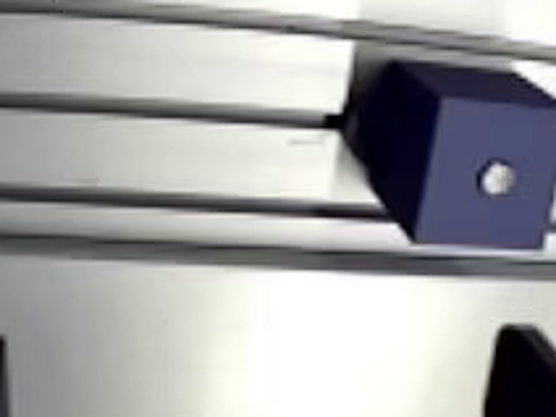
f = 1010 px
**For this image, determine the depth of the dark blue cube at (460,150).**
Around 47.5 centimetres.

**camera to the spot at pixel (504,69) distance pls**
Estimated at 54.1 centimetres.

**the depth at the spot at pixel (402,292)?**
Depth: 57.1 centimetres.

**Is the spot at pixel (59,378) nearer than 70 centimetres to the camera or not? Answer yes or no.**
yes

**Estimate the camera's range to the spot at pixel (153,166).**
52.0 centimetres from the camera.

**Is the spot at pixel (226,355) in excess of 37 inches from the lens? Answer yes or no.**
no

